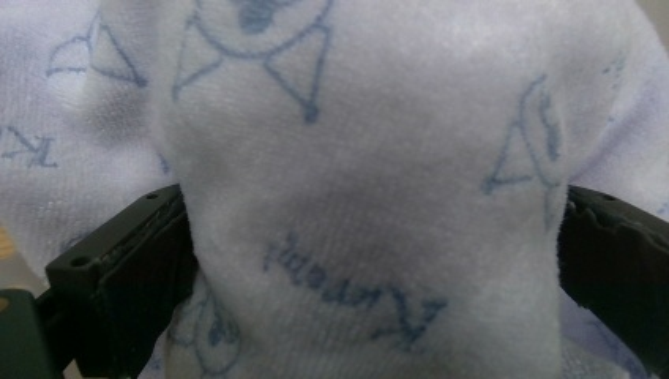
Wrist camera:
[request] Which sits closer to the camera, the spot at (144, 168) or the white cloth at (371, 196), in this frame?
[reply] white cloth at (371, 196)
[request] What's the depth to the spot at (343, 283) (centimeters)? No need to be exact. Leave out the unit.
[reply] 6
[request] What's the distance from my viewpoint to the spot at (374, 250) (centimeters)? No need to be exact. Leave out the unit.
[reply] 6
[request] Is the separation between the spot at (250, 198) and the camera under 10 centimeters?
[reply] yes
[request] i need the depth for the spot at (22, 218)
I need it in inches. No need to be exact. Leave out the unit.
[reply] 3
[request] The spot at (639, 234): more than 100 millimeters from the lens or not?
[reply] no
